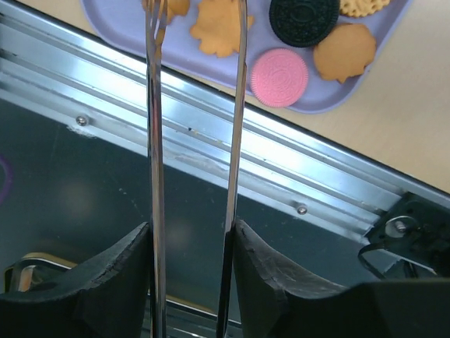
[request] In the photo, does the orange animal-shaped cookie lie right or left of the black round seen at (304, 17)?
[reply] left
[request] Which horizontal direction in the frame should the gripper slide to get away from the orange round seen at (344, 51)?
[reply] left
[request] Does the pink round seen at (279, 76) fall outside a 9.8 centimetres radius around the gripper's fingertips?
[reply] Yes.
